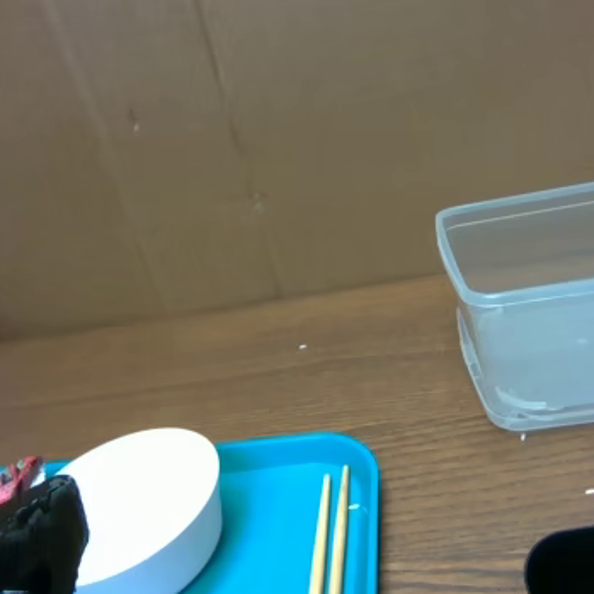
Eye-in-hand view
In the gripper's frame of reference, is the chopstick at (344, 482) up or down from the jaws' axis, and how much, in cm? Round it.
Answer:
down: 18
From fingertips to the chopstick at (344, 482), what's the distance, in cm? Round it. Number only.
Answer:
27
